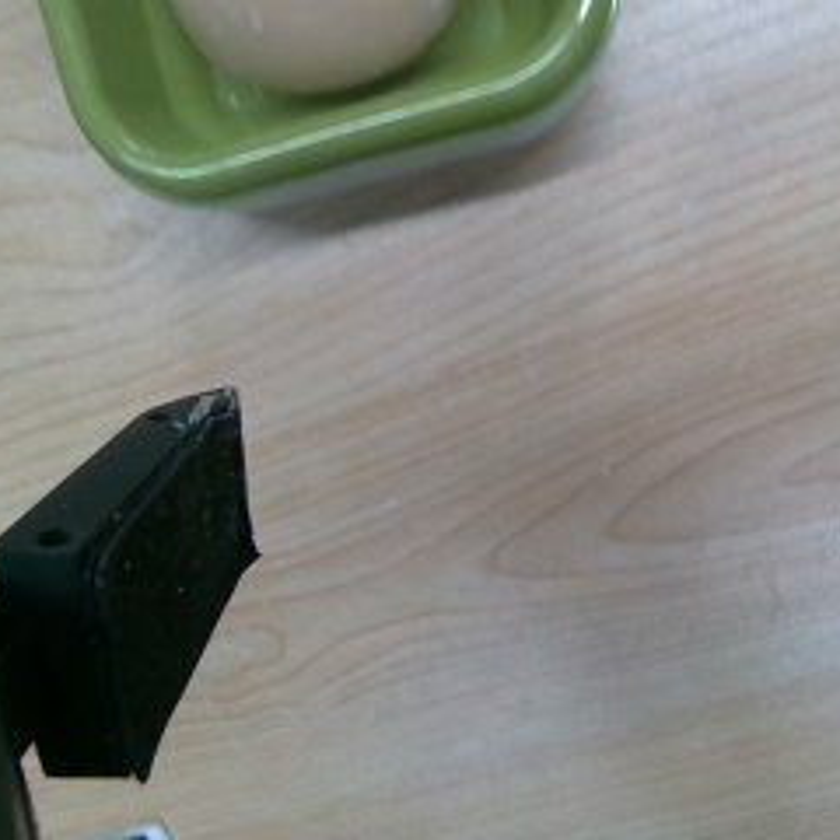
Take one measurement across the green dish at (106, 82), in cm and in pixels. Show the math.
Actual size ≈ 8.2 cm
Edges: (71, 105), (568, 105)
Size in pixels = 568 - 71 = 497 px
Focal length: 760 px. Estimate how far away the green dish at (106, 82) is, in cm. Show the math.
Distance = focal length * actual size / size in pixels = 760 * 8.2 / 497 = 12.5 cm
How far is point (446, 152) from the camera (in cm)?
13.2
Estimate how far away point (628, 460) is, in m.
0.165
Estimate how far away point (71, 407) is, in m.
0.174
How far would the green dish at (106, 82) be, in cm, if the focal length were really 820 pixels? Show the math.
Distance = focal length * actual size / size in pixels = 820 * 8.2 / 497 = 13.5 cm
